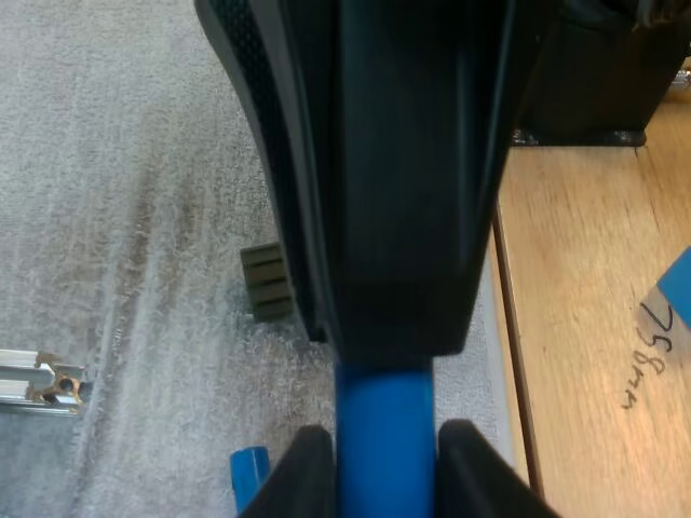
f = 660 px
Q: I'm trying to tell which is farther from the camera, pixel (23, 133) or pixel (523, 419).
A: pixel (23, 133)
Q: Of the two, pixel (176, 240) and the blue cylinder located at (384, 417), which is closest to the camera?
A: blue cylinder located at (384, 417)
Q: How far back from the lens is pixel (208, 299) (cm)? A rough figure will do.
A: 36
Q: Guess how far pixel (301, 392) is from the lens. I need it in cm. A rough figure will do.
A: 34
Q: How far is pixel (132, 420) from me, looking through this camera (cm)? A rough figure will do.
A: 33
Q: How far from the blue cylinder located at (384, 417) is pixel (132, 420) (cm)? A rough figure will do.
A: 27
